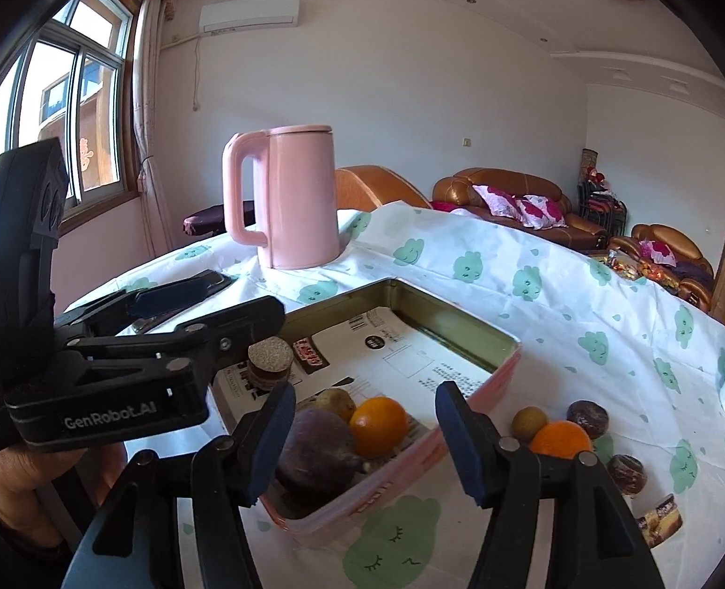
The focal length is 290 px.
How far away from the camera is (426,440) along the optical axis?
0.411 feet

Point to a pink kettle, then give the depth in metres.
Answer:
(286, 196), 0.383 metres

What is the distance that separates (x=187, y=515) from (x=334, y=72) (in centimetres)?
269.4

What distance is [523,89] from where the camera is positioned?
7.884ft

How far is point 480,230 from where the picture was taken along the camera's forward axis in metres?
0.429

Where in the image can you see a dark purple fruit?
(316,458)

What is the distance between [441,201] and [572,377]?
254.8cm

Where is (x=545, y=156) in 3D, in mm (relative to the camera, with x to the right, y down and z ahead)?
(2394, -1855, 2900)

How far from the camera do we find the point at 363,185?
1350mm

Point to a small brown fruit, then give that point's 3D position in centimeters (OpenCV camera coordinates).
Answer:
[529, 423], at (11.5, 8.6, 15.8)

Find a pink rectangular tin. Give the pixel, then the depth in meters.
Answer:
(478, 402), 0.158 meters

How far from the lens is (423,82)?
2.133 meters

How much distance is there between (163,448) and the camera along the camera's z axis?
0.152 metres

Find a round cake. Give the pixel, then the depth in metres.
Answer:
[269, 362], 0.196 metres

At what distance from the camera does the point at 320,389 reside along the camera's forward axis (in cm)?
21.5

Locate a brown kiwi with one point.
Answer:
(335, 402)

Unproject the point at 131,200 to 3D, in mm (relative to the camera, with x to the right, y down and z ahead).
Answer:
(-1603, -688, 1444)

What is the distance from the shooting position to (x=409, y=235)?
46.0 centimetres

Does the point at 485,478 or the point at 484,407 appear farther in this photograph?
the point at 484,407

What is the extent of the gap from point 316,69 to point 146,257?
200.1cm

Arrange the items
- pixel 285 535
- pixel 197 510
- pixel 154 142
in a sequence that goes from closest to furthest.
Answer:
pixel 197 510
pixel 285 535
pixel 154 142

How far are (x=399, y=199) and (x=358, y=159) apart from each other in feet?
4.203

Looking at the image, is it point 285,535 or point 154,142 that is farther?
point 154,142
